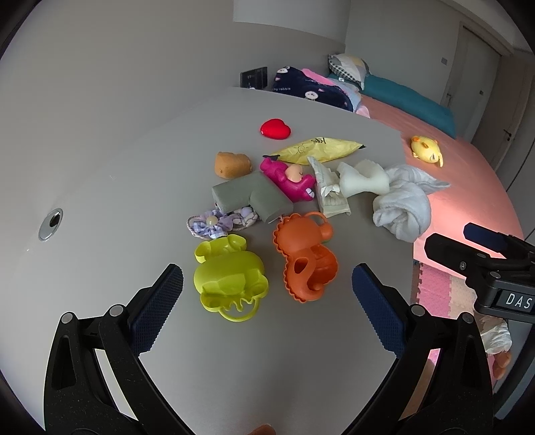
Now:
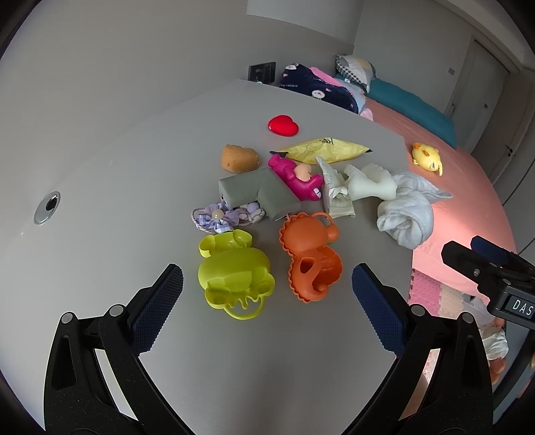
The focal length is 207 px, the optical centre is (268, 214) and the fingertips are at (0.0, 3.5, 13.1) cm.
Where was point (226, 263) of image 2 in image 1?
[220, 267]
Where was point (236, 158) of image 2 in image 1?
[229, 165]
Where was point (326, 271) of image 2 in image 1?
[322, 270]
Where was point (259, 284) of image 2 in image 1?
[254, 286]
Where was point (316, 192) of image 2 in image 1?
[308, 192]
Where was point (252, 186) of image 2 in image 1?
[245, 190]
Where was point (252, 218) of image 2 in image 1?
[246, 222]
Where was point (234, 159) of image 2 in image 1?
[227, 166]
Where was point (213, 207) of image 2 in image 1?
[207, 214]
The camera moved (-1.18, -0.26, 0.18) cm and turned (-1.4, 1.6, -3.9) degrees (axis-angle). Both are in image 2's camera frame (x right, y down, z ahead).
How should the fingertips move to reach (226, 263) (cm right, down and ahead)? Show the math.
Same point in image 1: (220, 267)
Lens distortion: too large to triangulate
Depth by eye ~ 14.0 cm
Right of the camera = (x - centre x) * depth / focal length = (226 - 268) * 14.0 / 207 = -2.8 cm
Down from the camera = (y - centre y) * depth / focal length = (263 - 214) * 14.0 / 207 = 3.3 cm
Offset = (right, down, depth) - fingertips = (-2.8, 3.3, 14.0) - (0.0, 3.5, 13.1) = (-2.8, -0.2, 0.9) cm
Would closing now pinch that exact spot? maybe
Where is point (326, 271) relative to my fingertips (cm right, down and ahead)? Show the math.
Same point in image 1: (322, 270)
Lens distortion: too large to triangulate
Depth by eye ~ 15.9 cm
Right of the camera ~ 4.7 cm
Down from the camera ~ 4.6 cm
Offset = (right, down, depth) - fingertips = (4.7, 4.6, 15.9) - (0.0, 3.5, 13.1) = (4.7, 1.1, 2.8) cm
Would closing now pinch that exact spot? no
